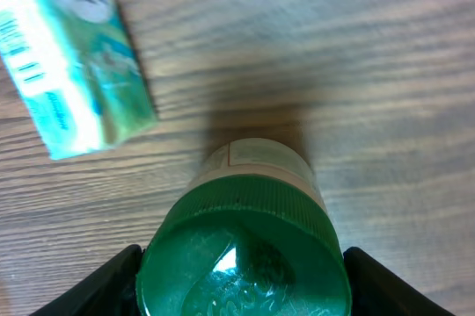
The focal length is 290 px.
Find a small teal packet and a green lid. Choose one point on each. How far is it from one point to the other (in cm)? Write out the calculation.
Small teal packet: at (62, 39), depth ≈ 10.3 cm
Green lid: at (243, 258), depth ≈ 7.7 cm
Gap across the image ≈ 9.7 cm
Depth gap = 10.3 − 7.7 = 2.6 cm
Straight-line distance = √(gap across the image² + depth gap²) = √(9.7² + 2.6²) = 10.0 cm
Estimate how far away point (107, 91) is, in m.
0.120
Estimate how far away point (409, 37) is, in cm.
13.7
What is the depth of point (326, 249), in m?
0.076
